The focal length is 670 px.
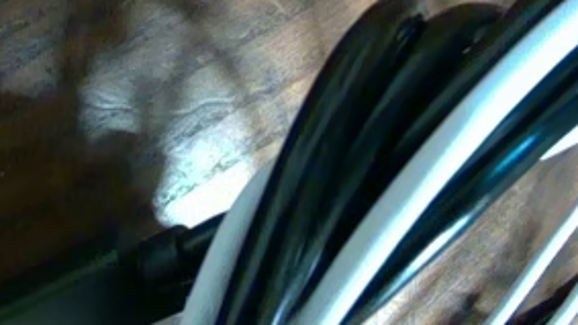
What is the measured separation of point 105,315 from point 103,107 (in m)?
0.033

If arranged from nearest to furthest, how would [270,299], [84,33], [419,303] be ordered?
[270,299] → [84,33] → [419,303]

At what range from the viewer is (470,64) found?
0.243 ft

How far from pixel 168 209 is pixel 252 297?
0.135 ft

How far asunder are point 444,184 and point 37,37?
0.055 m

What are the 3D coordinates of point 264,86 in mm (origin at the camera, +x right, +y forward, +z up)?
(-4, 107, 12)

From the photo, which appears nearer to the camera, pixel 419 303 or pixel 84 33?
pixel 84 33

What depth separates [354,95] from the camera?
0.072 m

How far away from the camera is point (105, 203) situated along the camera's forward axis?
0.326 feet

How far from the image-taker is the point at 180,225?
0.348ft

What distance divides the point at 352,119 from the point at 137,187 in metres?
0.043

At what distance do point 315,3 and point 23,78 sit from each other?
4.7 cm

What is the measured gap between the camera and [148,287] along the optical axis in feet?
0.332

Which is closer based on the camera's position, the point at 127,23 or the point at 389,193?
the point at 389,193

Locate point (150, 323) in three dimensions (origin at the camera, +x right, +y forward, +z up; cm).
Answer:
(-2.3, 10.5, -2.6)

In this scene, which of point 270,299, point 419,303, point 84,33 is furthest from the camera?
point 419,303

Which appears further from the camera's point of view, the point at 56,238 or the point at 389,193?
the point at 56,238

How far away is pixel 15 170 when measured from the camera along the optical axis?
0.296 feet

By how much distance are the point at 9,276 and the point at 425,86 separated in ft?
0.215

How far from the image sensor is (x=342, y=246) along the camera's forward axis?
0.234ft

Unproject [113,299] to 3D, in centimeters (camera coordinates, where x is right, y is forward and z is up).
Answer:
(-2.7, 9.9, -2.1)

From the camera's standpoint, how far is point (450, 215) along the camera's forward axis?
3.05 inches

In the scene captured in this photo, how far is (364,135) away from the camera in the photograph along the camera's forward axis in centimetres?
7.1
